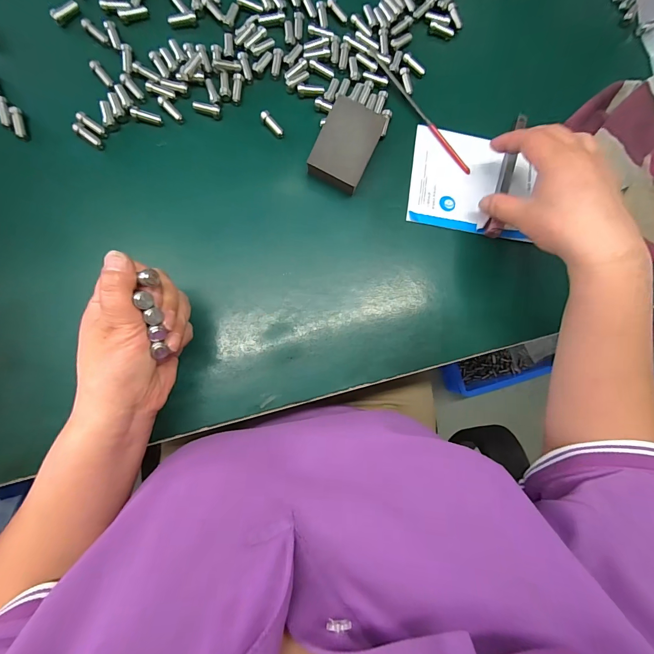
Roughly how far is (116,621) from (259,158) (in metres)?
0.357

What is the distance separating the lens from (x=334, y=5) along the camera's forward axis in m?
0.355

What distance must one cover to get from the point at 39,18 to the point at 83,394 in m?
0.372

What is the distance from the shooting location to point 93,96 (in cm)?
32.0

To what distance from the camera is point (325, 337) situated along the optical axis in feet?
1.056

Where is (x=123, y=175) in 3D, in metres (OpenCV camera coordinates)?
(-0.193, -0.144, 0.326)

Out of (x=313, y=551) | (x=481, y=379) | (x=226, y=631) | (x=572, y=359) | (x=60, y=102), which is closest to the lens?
(x=226, y=631)

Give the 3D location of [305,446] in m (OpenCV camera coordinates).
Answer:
(-0.015, 0.086, 0.246)

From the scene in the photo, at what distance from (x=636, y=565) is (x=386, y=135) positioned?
1.251 feet

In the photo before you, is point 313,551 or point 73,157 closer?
point 313,551

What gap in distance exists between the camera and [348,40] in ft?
1.152

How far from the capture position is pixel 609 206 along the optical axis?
24.3 cm

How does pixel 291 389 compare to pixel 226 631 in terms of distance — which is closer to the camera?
pixel 226 631

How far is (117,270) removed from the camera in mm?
212

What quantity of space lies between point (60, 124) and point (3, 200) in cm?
9.6

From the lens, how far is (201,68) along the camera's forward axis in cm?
33.2

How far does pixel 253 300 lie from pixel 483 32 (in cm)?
56.7

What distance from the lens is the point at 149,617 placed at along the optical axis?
168 millimetres

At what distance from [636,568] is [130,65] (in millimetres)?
539

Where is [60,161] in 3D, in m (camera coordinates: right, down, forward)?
(-0.250, -0.156, 0.321)

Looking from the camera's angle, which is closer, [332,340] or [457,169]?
[332,340]

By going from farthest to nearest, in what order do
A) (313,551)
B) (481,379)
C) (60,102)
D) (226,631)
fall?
(481,379) > (60,102) > (313,551) > (226,631)

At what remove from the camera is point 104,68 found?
1.062ft
